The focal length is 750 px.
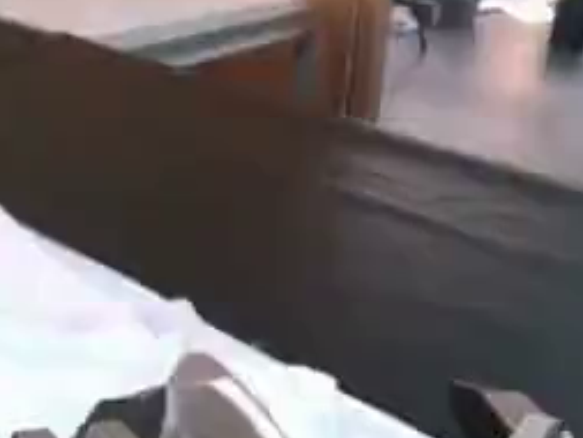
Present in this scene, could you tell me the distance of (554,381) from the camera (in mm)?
310

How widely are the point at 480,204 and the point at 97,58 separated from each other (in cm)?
37.2

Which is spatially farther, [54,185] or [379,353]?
[54,185]

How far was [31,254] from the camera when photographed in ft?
1.073

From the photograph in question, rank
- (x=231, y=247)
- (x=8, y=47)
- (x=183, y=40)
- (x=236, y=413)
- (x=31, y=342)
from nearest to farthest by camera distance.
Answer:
1. (x=236, y=413)
2. (x=31, y=342)
3. (x=231, y=247)
4. (x=8, y=47)
5. (x=183, y=40)

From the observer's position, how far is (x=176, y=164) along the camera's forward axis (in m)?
0.472

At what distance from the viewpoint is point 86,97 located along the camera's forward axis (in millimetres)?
565

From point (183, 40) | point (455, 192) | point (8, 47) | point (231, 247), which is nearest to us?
point (231, 247)

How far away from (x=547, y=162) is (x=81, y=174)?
2776mm

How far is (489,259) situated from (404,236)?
4.7cm

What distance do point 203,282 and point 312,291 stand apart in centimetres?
5.1

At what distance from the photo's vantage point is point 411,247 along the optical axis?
0.402m

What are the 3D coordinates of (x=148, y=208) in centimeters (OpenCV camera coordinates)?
(-7.9, -0.6, 41.5)

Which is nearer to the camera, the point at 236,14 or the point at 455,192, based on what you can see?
the point at 455,192

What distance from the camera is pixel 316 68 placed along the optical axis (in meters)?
1.170

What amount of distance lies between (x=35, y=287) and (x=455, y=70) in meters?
3.995

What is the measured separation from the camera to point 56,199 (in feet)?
1.350

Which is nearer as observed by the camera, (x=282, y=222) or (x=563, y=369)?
(x=563, y=369)

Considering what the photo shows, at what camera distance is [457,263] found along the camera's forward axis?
39.1cm

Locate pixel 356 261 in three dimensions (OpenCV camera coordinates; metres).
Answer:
(0.032, 0.022, 0.384)

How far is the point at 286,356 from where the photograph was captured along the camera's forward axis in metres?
0.308

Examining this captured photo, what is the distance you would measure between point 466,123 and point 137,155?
9.729 ft

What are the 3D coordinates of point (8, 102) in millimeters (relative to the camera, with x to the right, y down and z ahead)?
(-205, -84, 537)
